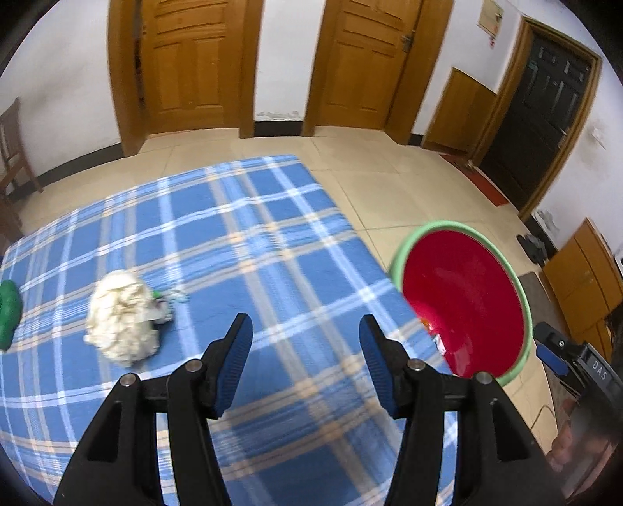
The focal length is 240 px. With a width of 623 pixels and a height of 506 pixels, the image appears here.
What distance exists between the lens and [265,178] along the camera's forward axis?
0.295 metres

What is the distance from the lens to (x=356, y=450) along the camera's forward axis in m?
0.124

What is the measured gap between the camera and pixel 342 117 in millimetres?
1784

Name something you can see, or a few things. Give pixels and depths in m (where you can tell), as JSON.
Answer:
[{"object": "crumpled white paper wad", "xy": [120, 317], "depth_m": 0.116}, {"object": "blue plaid tablecloth", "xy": [249, 249], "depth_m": 0.221}, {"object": "brown wooden doors", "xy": [191, 62]}]

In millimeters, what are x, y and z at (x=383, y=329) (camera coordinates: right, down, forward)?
(63, 60, 187)

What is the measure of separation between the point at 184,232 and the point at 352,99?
78.65 inches

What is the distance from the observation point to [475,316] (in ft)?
1.179

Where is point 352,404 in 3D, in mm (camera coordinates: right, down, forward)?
(31, 105, 147)

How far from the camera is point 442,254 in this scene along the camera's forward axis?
352 mm

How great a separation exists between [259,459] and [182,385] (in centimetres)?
10.7

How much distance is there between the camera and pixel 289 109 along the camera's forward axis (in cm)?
142.1

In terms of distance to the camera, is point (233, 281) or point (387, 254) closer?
point (233, 281)

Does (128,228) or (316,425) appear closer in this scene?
(316,425)

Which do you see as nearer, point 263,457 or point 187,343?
point 263,457

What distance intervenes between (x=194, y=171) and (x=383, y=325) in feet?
0.991

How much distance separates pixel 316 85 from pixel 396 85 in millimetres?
867

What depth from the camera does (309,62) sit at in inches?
45.67

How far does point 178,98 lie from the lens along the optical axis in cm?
130.0
